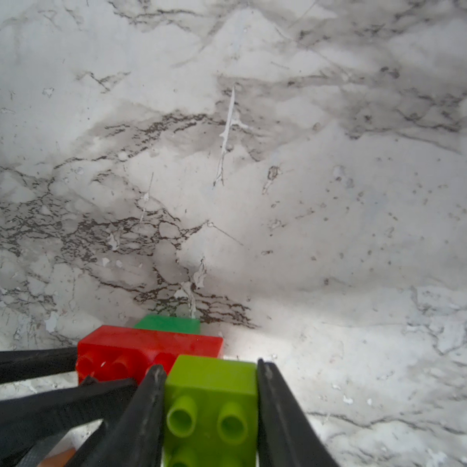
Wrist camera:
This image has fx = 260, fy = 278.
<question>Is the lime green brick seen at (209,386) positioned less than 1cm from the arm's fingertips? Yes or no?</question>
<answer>No</answer>
